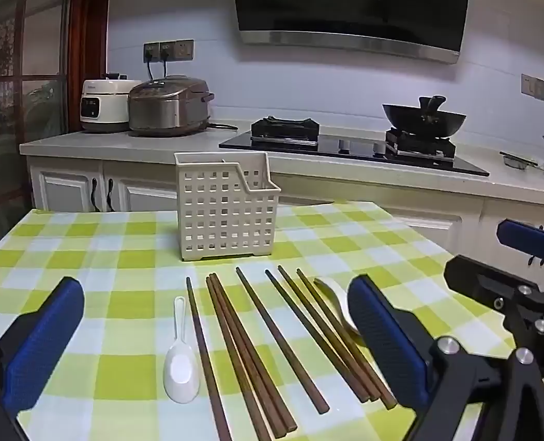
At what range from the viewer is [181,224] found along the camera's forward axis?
0.434 metres

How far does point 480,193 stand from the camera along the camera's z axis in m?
0.712

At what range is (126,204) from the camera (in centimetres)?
91.4

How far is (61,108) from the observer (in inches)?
49.60

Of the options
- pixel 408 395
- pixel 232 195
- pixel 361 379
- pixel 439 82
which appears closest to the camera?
pixel 408 395

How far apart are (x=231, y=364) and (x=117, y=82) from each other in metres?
1.186

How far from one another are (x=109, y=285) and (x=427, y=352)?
394mm

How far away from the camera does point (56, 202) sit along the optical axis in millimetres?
964

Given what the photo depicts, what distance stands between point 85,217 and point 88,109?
74.6 centimetres

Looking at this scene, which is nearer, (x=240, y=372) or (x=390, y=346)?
(x=390, y=346)

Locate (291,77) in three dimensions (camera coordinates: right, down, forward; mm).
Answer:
(97, -593, 1241)

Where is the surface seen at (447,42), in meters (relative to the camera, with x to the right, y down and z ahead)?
(0.730, -0.661, 0.974)

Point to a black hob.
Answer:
[351, 150]

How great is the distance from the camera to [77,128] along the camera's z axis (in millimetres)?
1299

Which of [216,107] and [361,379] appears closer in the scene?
[361,379]

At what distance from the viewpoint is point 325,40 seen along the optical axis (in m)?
1.084

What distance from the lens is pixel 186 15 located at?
1187mm

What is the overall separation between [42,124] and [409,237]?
1513 millimetres

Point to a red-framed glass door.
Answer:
(10,67)
